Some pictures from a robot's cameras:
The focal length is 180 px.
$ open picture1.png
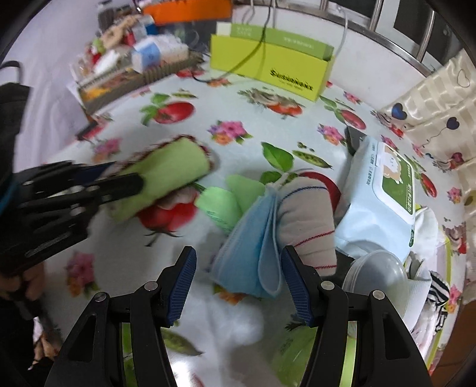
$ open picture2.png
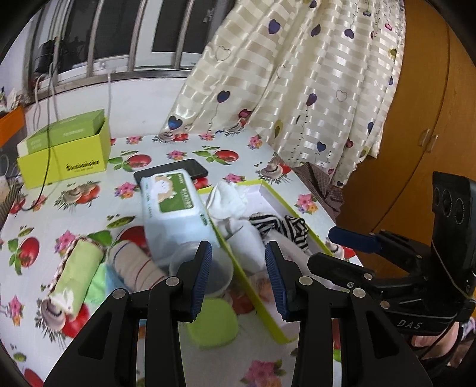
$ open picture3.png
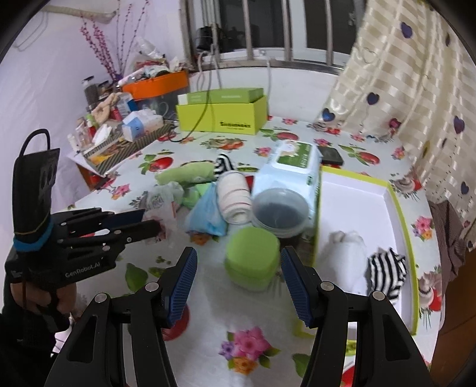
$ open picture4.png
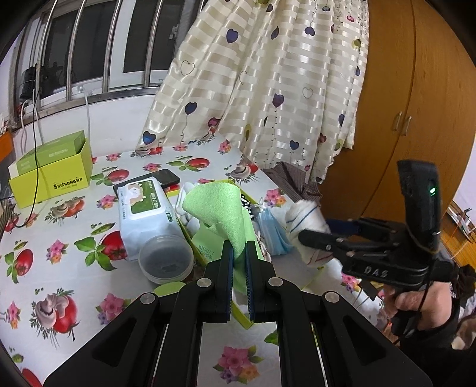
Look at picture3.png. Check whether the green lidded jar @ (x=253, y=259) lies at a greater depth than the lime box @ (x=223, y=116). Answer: no
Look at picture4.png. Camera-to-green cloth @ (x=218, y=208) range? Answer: About 0.126 m.
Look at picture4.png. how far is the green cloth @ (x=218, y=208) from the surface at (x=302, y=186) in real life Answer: It's about 0.646 m.
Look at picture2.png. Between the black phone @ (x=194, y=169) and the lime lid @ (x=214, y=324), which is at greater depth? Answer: The black phone, it's more distant.
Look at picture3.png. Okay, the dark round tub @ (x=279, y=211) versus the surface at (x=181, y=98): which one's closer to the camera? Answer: That would be the dark round tub @ (x=279, y=211).
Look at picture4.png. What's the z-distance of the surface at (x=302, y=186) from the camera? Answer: Somewhere near 0.706 m.
